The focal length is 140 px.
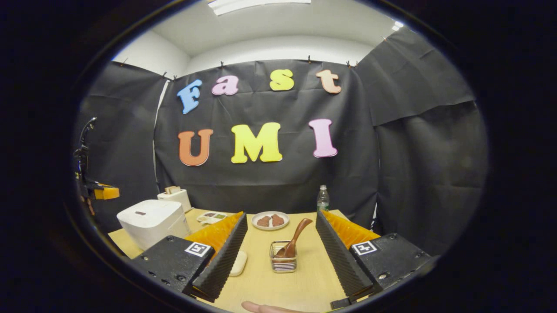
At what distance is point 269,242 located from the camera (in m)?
0.485

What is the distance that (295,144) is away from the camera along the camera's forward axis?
92.1 cm

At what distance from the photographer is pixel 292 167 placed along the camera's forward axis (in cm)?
91.0

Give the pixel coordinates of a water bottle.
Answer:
[322, 199]

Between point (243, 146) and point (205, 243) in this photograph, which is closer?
point (205, 243)

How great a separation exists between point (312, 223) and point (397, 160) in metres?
0.707

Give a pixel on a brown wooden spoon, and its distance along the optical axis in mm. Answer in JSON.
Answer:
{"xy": [296, 238], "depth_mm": 352}

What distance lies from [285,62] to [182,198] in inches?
56.86

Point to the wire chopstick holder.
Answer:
(283, 262)

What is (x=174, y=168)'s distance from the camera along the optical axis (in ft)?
2.792

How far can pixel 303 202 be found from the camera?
90.0 centimetres

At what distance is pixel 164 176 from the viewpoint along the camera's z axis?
34.31 inches

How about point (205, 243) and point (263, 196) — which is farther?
point (263, 196)

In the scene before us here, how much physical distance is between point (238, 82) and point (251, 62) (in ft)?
0.946

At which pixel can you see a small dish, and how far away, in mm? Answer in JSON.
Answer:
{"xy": [211, 216], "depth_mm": 711}

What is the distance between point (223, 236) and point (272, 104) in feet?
3.260

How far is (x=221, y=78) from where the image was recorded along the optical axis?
88.9 cm

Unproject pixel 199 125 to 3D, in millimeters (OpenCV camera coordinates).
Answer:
(-593, -285, 887)

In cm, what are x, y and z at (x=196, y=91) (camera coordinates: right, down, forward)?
(-69.3, -64.6, 88.1)

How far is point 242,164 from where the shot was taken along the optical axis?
92.1 centimetres
